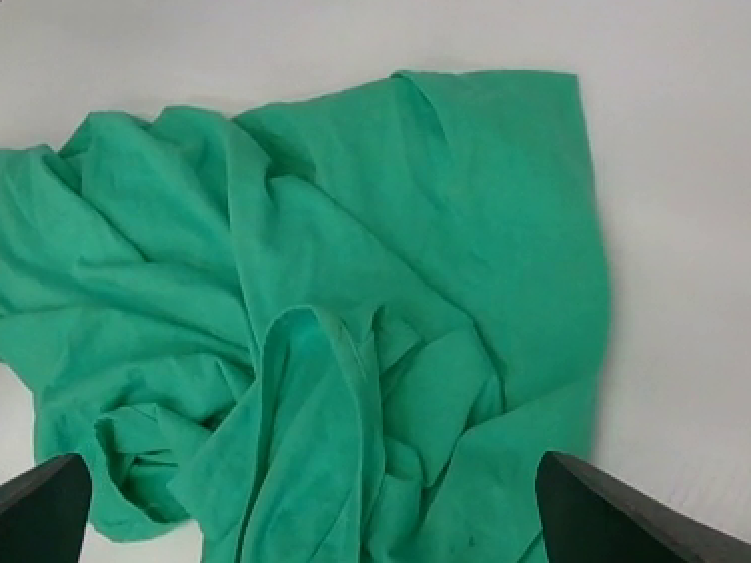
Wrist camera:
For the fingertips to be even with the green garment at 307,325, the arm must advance 17.5 cm.
